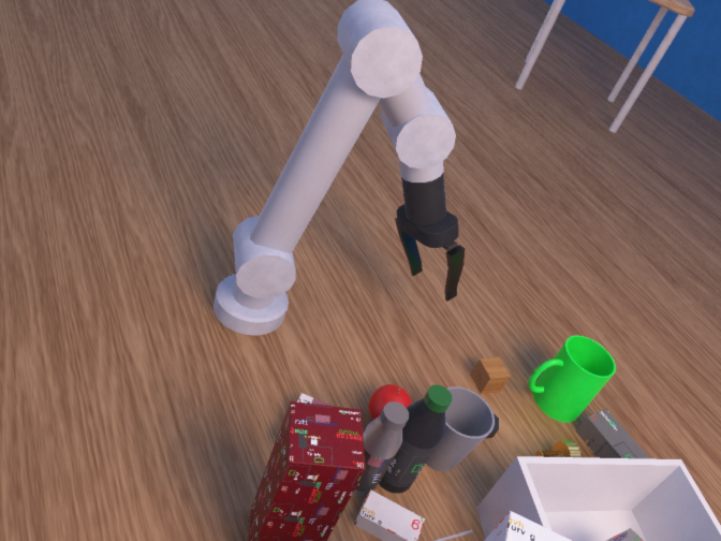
When the bottle at (417,439) and the mug at (570,380) are compared by camera distance, the farther is the mug.
The box at (309,473) lies at roughly 21.4 inches from the camera.
The z-distance from the camera to pixel (604,438) is 35.3 inches.
Pixel (601,364) is farther from the camera than pixel (415,536) by 9.6 inches.
The camera sees pixel (420,420) at a depth of 27.4 inches.
